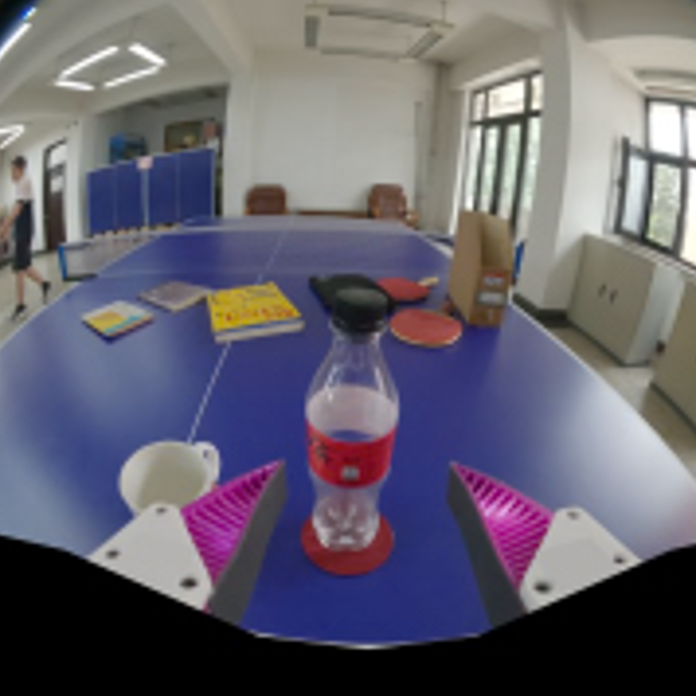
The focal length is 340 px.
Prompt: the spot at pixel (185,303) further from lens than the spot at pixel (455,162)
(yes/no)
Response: No.

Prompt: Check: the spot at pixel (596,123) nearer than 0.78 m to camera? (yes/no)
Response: No.

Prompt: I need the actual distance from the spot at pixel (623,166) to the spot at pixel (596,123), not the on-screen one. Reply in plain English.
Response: That's roughly 0.66 m.

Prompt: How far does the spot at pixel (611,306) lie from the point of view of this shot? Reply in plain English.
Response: It's 2.24 m away.

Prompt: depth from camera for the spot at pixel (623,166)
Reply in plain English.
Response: I'd say 2.22 m.

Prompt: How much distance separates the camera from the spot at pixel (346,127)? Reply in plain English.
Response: Its depth is about 5.30 m.

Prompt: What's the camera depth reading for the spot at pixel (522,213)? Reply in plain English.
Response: That's 3.80 m.

